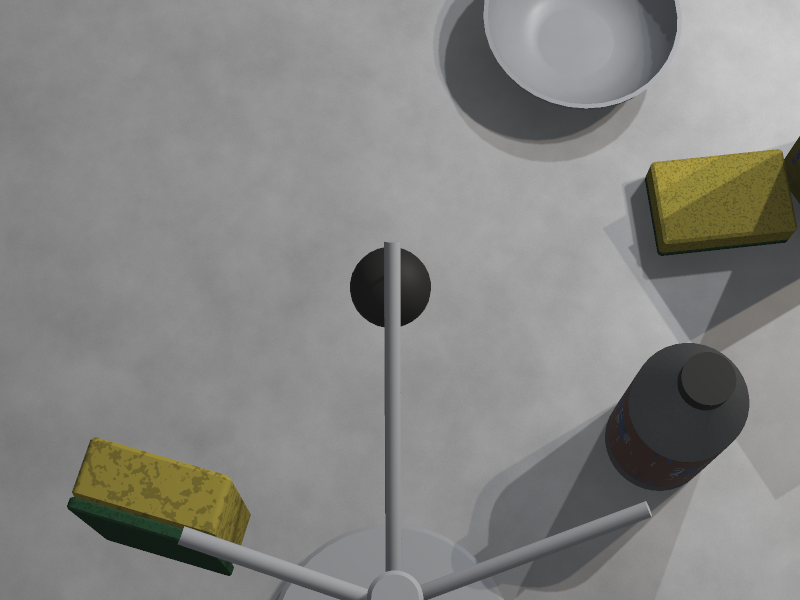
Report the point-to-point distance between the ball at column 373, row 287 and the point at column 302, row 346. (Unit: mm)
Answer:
288 mm
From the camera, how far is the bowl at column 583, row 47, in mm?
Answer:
1088 mm
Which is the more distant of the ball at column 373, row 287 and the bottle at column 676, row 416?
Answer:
The bottle
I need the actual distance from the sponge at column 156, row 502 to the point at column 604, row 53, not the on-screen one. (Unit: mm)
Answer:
513 mm
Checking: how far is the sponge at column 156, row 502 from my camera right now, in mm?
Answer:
730 mm
